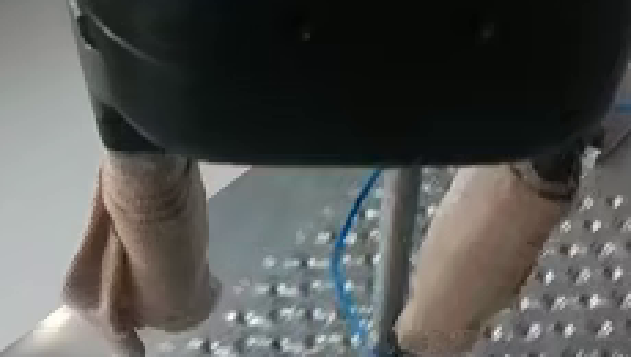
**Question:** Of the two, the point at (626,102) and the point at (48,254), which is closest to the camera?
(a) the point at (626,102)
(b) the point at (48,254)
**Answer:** b

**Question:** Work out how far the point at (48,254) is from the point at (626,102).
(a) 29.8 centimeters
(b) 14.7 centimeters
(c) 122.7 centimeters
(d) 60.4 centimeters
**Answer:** a

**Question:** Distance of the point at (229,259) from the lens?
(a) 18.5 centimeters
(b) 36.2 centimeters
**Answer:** b

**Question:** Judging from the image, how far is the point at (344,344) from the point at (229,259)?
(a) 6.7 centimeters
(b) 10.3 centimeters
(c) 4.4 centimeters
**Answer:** a

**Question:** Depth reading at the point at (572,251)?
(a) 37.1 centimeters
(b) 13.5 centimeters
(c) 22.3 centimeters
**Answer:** a

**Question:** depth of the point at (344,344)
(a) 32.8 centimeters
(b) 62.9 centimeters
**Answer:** a

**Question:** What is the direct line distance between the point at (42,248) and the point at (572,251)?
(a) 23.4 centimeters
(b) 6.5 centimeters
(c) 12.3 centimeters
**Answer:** a

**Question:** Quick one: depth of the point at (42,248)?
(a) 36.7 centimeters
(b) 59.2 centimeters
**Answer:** a

